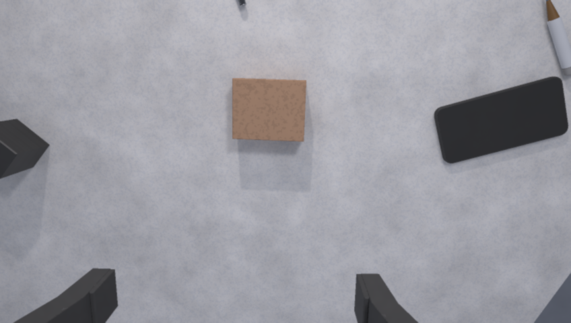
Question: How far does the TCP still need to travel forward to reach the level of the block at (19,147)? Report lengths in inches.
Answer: It's 11.3 inches.

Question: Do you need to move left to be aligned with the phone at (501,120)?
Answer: no

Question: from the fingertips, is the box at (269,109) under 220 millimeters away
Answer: no

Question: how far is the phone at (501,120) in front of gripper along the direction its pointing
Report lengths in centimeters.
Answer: About 30.7 centimeters along the axis.

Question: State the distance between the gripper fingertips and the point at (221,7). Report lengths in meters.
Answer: The point at (221,7) is 0.366 meters away.

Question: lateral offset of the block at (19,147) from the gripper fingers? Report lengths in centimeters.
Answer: Roughly 28.3 centimeters left.

